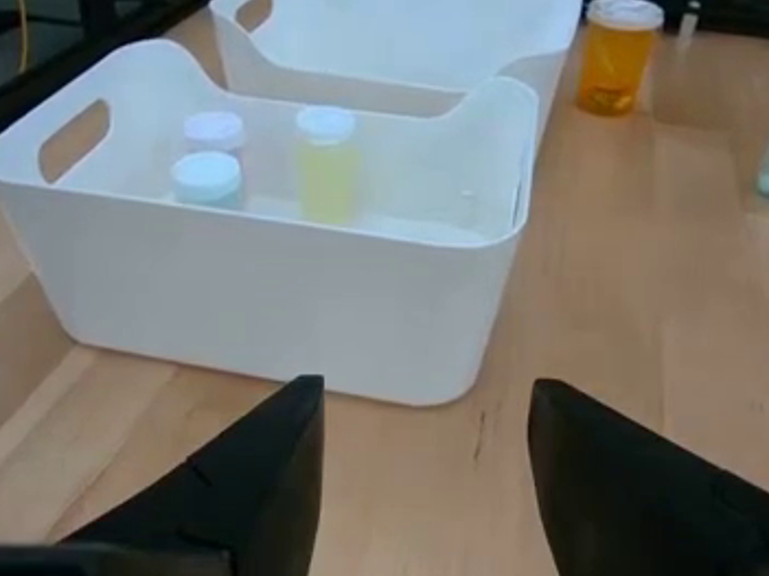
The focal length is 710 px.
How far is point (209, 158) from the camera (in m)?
0.285
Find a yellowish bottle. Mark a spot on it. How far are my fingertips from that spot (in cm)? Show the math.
Where the fingertips would meet: pixel (431, 415), depth: about 11.0 cm
Yellowish bottle: pixel (327, 154), depth: about 31.5 cm
Forward = object depth - fingertip depth = 31.5 - 11.0 = 20.5 cm
Right of the fingertips: about -2.7 cm
Down from the fingertips: about -8.0 cm
Straight-line distance = sqrt(forward^2 + right^2 + down^2) = sqrt(20.5^2 + (-2.7)^2 + (-8.0)^2) = 22.2 cm
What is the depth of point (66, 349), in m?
0.288
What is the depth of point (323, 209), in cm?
33.7
